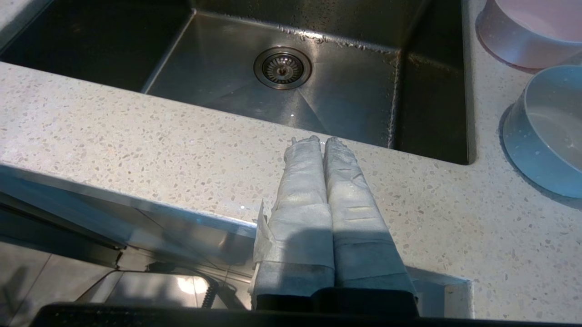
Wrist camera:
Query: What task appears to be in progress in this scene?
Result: A gripper is positioned at a kitchen sink with bowls nearby, but the exact task is not clear.
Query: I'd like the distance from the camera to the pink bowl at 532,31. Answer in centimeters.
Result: roughly 27.4 centimeters
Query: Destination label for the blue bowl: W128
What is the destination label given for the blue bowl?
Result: W128
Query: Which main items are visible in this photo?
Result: Sink, counter, two bowls, wrapped gripper fingers
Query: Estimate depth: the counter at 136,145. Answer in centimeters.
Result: roughly 25.4 centimeters
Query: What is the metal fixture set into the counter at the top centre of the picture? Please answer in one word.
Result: Sink
